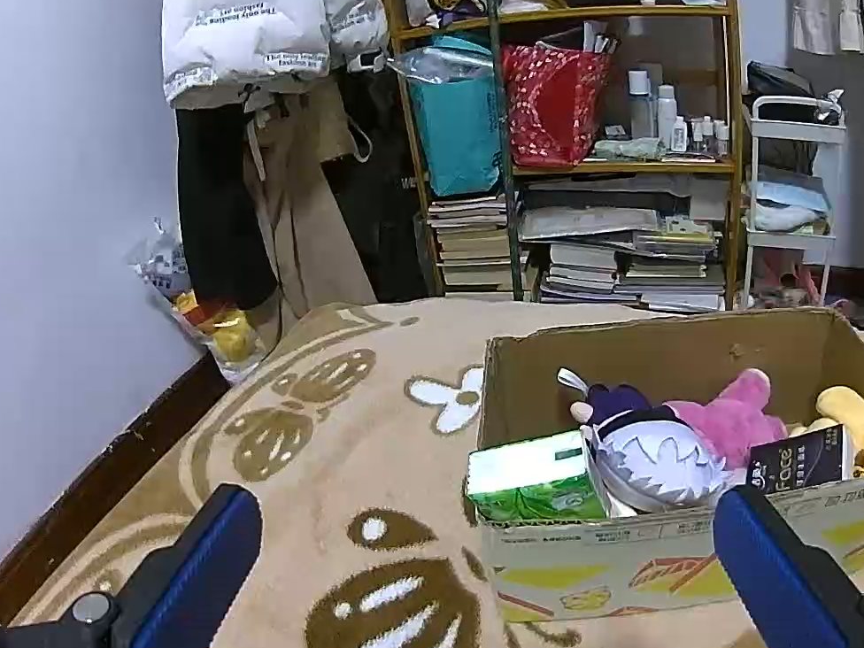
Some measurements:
the green tissue pack at (536, 477)_width:
3.6cm
further back: the wooden shelf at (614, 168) or the yellow plush at (846, 415):
The wooden shelf
Euclidean the white-haired purple plush doll at (651, 455)–the dark tissue pack at (798, 464):
9.2cm
the cardboard box-the pink plush at (727, 415) closer to camera:
The cardboard box
